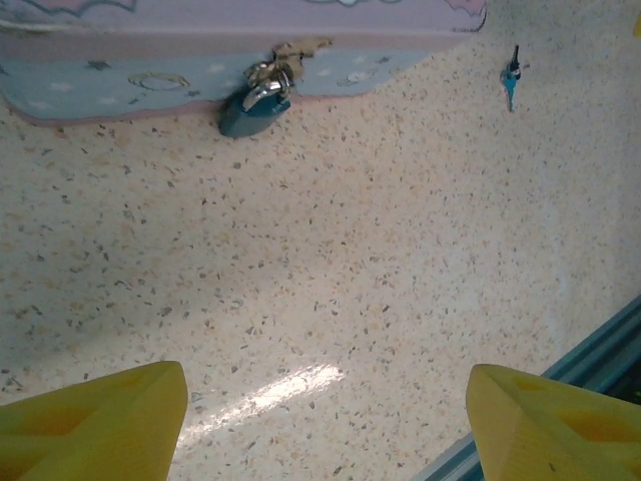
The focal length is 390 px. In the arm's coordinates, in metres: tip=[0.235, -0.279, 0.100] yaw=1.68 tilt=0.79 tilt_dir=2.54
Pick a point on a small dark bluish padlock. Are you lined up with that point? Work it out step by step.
Small dark bluish padlock: pixel (256, 105)
Spot straight below the gripper: (214, 335)
Error right in the image ≈ 0.006 m
Error up in the image ≈ 0.093 m
Image right, in the arm's axes = (cos(yaw), sin(yaw)) = (cos(1.68), sin(1.68)) = (-0.109, 0.994)
Image up, in the arm's axes = (-sin(yaw), cos(yaw)) = (-0.994, -0.109)
Move = error right × image right + error up × image up = 0.006 × (-0.109, 0.994) + 0.093 × (-0.994, -0.109) = (-0.093, -0.004) m
Target = tip + move = (0.235, -0.279) + (-0.093, -0.004) = (0.142, -0.283) m
Distance to move = √((-0.093)² + (-0.004)²) = 0.093 m
Lined up (within 0.02 m)? 0.093 ≥ 0.02, so no
